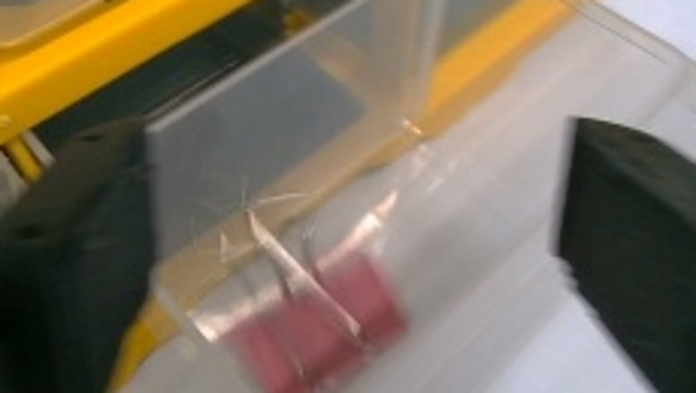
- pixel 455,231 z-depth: 23.9 centimetres
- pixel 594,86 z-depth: 28.1 centimetres
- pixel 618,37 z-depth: 15.1 centimetres
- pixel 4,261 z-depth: 6.9 centimetres
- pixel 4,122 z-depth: 11.8 centimetres
